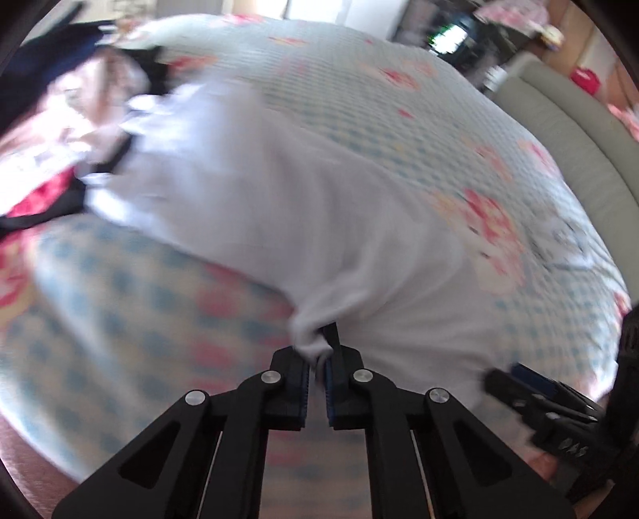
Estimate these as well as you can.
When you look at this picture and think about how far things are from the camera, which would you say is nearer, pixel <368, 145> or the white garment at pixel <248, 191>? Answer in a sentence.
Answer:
The white garment at pixel <248, 191> is closest.
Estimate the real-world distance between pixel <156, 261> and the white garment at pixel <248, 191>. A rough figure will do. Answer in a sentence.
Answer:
That's roughly 8 cm.
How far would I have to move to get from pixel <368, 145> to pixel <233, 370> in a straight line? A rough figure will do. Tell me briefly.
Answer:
Close to 30 cm.
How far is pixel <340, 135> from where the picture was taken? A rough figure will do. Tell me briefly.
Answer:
About 29 cm.
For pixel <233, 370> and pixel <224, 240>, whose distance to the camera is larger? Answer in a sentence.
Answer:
My answer is pixel <224, 240>.
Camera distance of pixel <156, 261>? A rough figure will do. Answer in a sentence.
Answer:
Pixel <156, 261> sits about 14 cm away.
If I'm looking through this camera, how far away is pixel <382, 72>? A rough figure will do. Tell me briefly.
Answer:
Close to 55 cm.
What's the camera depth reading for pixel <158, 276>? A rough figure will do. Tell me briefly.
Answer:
Looks like 14 cm.
